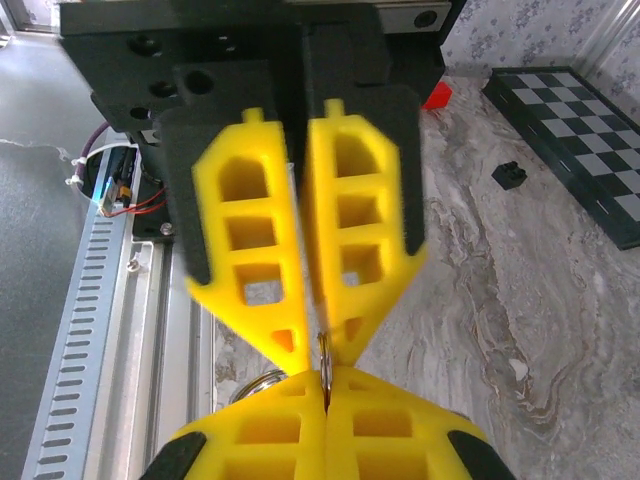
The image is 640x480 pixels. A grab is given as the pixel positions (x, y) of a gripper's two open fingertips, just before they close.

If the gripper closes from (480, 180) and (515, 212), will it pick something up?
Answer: No

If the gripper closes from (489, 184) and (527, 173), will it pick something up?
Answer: Yes

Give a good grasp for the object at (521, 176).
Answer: [[489, 164], [523, 193]]

